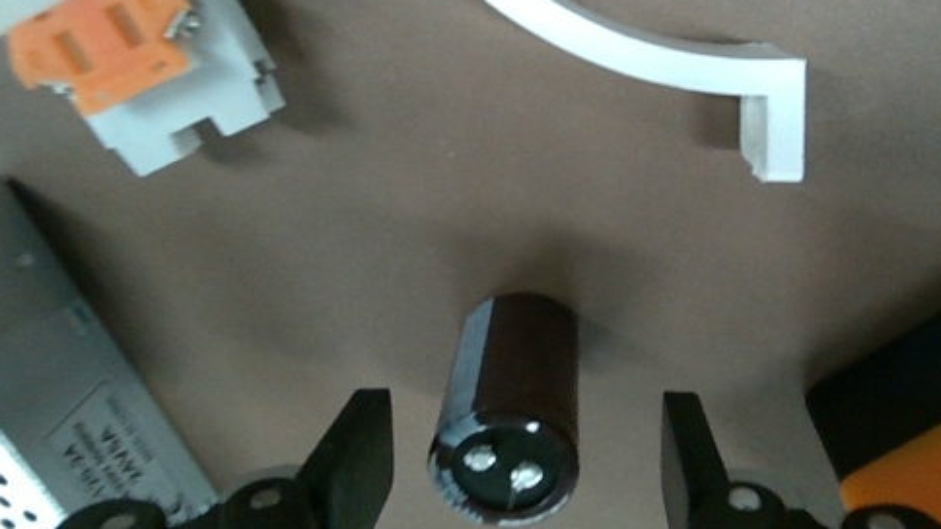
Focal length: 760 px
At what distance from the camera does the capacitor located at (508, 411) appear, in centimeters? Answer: 14.5
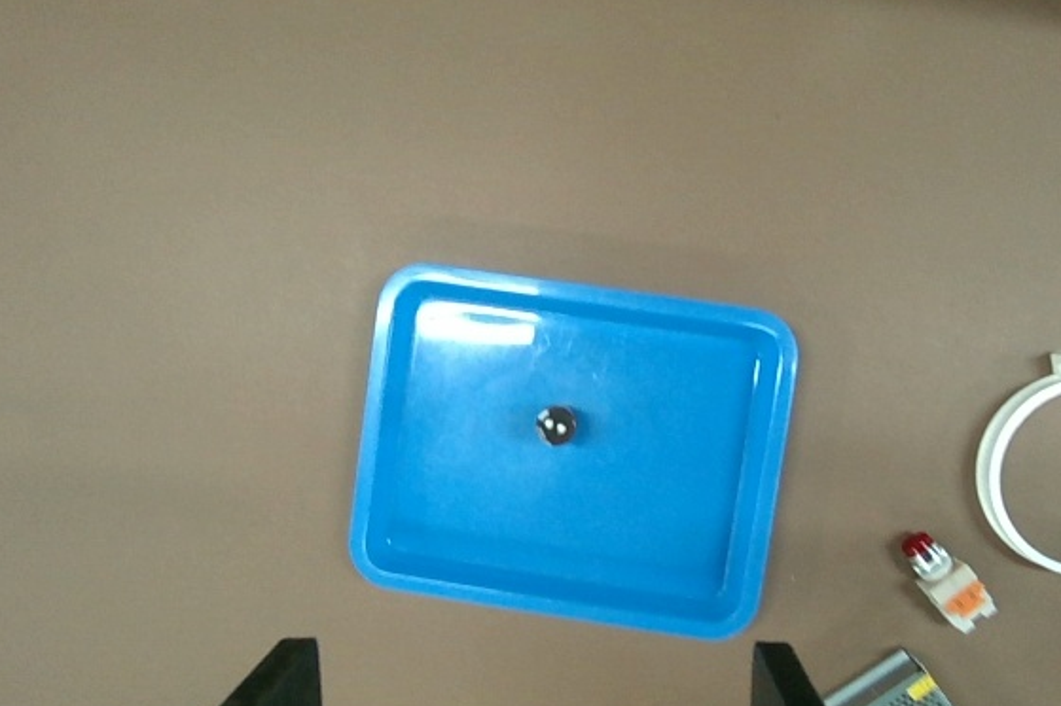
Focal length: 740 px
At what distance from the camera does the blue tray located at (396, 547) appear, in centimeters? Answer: 62.2
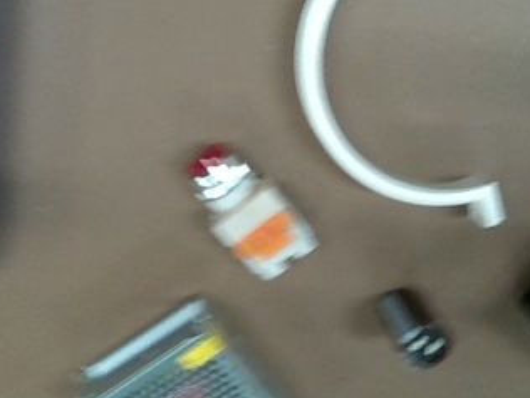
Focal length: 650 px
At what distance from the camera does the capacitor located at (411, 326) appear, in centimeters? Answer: 36.9
